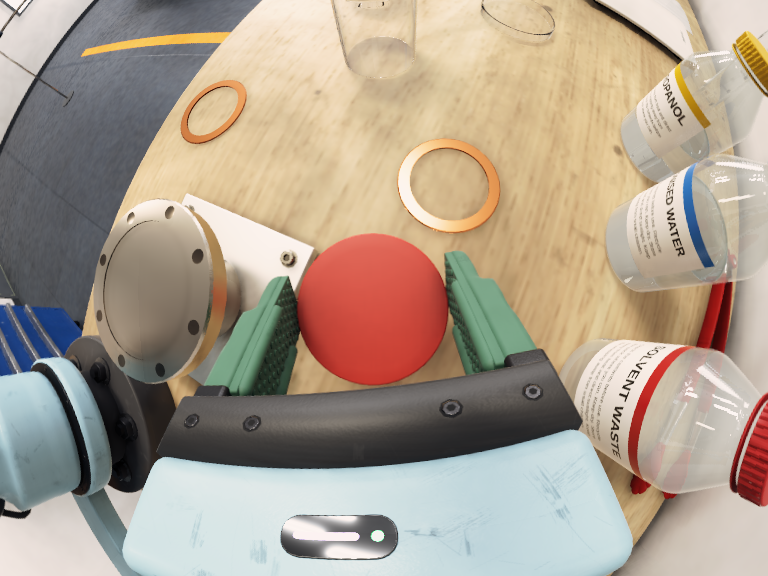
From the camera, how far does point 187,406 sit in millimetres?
66

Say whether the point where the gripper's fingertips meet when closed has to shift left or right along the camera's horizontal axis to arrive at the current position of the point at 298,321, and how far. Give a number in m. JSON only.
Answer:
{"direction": "left", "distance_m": 0.035}

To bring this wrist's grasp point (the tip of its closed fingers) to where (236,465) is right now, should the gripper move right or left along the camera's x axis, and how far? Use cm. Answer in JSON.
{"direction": "left", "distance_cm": 2.3}

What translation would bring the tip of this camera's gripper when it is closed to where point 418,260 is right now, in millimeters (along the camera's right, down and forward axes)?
(24, -13, -5)

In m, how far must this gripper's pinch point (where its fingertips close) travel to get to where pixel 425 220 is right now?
0.098

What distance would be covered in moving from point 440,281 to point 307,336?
0.070m

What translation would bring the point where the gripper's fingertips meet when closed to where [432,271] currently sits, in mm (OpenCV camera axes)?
(30, -8, -6)

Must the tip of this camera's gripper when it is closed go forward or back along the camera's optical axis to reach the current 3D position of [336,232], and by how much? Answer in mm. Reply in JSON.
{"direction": "forward", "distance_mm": 80}

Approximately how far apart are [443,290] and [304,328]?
0.070 metres

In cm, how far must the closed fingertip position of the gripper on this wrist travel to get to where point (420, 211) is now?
10.1

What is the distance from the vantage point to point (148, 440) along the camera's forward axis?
184 mm

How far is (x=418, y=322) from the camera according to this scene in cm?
14.6

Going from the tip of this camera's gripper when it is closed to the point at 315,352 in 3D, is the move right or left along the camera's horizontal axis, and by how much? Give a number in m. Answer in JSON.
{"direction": "left", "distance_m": 0.026}

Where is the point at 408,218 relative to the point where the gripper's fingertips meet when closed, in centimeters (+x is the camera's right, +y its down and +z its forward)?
(2.6, -5.2, 7.8)

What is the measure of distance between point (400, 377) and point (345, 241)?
7.1 cm

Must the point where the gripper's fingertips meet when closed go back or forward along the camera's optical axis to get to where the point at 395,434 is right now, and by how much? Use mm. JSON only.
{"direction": "back", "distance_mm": 98}

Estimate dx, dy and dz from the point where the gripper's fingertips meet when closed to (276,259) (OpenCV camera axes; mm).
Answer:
(-73, -21, 69)

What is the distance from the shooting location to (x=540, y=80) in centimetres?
23.6

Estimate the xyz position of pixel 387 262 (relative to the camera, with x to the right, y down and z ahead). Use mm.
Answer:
(2, -12, 149)

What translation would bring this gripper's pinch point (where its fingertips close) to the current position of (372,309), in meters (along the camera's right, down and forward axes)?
(0.002, 0.010, -0.006)
